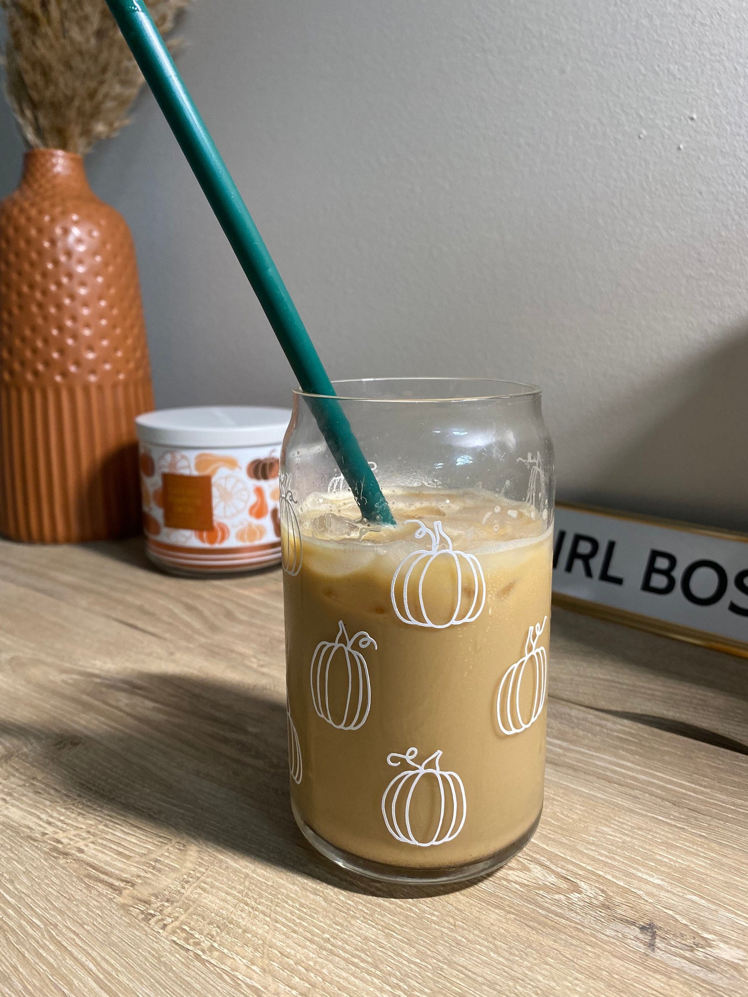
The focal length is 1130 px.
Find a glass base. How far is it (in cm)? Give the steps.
Pixel: (405, 871)
Edge pixels: (305, 838), (521, 850)
Span in pixels = √((521 - 305)² + (850 - 838)²) = 216 px
Physical span ≈ 6.6 cm
Depth = focal length × physical span / span in pixels = 1130 × 6.6 / 216 = 34.5 cm
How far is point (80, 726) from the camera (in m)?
0.434
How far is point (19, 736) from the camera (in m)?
0.425
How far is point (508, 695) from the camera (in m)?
0.342
